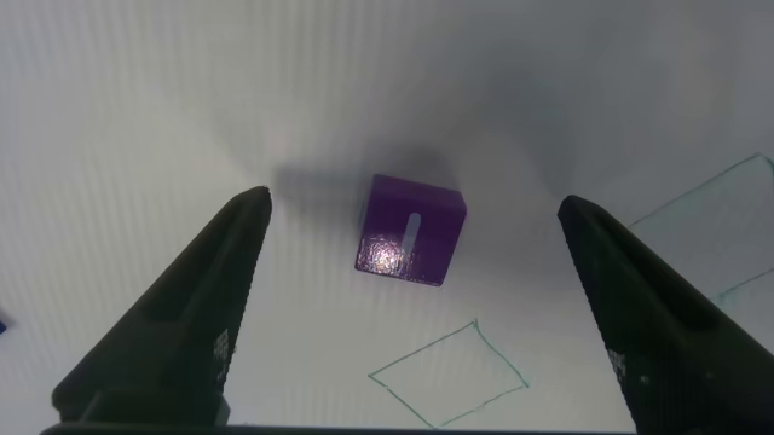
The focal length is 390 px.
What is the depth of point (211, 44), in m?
0.114
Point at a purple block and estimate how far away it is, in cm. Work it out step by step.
Location: (415, 212)
Edges: (402, 278), (422, 183)
Size in the image = sqrt((422 - 402)^2 + (278 - 183)^2) = 97 px
Actual size ≈ 3.1 cm
Depth = focal length * actual size / size in the image = 390 * 3.1 / 97 = 12.5 cm
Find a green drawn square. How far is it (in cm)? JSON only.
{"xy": [455, 375], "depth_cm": 16.6}
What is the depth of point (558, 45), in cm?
11.1
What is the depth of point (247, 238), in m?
0.106
